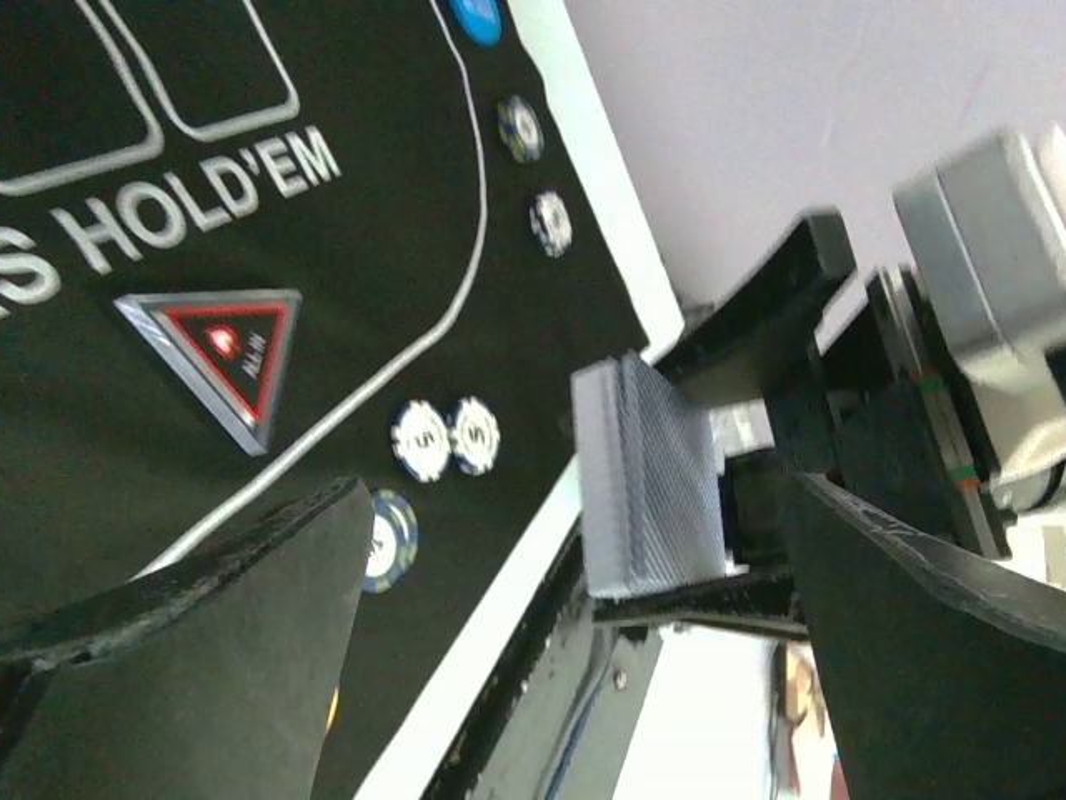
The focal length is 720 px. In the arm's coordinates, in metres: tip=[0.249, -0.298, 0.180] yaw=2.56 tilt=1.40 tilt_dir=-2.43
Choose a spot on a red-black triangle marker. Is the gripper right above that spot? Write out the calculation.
Red-black triangle marker: at (217, 334)
Spot straight below the gripper: (128, 554)
Error right in the image ≈ 0.010 m
Error up in the image ≈ 0.083 m
Image right, in the arm's axes = (cos(yaw), sin(yaw)) = (cos(2.56), sin(2.56)) = (-0.836, 0.549)
Image up, in the arm's axes = (-sin(yaw), cos(yaw)) = (-0.549, -0.836)
Move = error right × image right + error up × image up = 0.010 × (-0.836, 0.549) + 0.083 × (-0.549, -0.836) = (-0.054, -0.064) m
Target = tip + move = (0.249, -0.298) + (-0.054, -0.064) = (0.195, -0.362) m
Length of the move = √((-0.054)² + (-0.064)²) = 0.084 m
Lined up (within 0.02 m)? 0.084 ≥ 0.02, so no
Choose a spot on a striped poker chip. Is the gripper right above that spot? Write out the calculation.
Striped poker chip: at (418, 429)
Spot straight below the gripper: (128, 554)
Error right in the image ≈ 0.125 m
Error up in the image ≈ 0.080 m
Image right, in the arm's axes = (cos(yaw), sin(yaw)) = (cos(2.56), sin(2.56)) = (-0.836, 0.549)
Image up, in the arm's axes = (-sin(yaw), cos(yaw)) = (-0.549, -0.836)
Move = error right × image right + error up × image up = 0.125 × (-0.836, 0.549) + 0.080 × (-0.549, -0.836) = (-0.148, 0.002) m
Target = tip + move = (0.249, -0.298) + (-0.148, 0.002) = (0.101, -0.296) m
Length of the move = √((-0.148)² + 0.002²) = 0.148 m
Lined up (within 0.02 m)? 0.148 ≥ 0.02, so no
